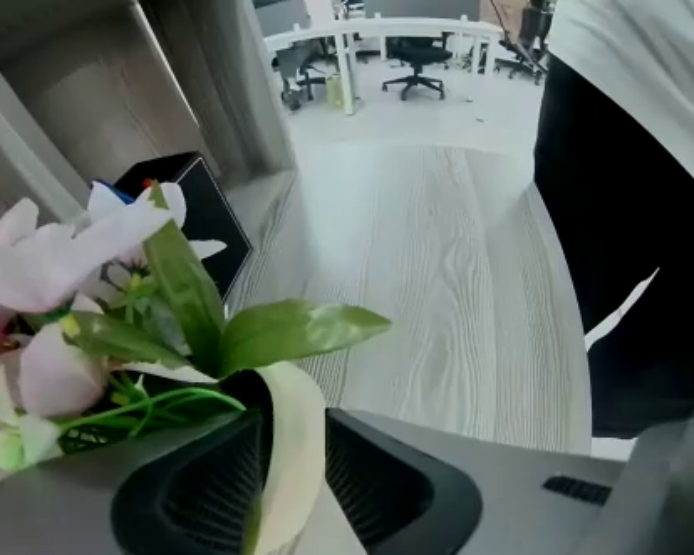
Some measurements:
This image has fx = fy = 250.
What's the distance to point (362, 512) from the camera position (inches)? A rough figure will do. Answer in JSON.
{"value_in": 3}
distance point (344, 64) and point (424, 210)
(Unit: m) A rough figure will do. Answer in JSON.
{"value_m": 2.06}
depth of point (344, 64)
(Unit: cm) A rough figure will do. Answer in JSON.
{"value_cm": 163}
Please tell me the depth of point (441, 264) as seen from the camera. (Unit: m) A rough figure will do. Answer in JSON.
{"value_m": 0.24}
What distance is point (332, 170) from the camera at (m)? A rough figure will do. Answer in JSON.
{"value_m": 0.34}
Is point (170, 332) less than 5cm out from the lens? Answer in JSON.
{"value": false}
